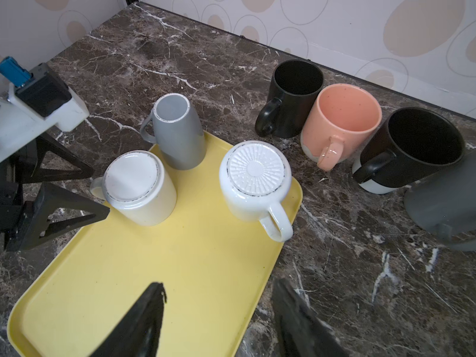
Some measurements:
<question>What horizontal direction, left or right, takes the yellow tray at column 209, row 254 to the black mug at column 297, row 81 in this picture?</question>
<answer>right</answer>
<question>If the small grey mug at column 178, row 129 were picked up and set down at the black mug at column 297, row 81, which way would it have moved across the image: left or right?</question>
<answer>right</answer>
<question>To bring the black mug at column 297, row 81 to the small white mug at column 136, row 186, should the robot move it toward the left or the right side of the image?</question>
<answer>left</answer>
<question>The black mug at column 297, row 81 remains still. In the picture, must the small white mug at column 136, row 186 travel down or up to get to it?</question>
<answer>up</answer>
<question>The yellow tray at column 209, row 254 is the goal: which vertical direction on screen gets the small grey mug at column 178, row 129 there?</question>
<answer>down</answer>
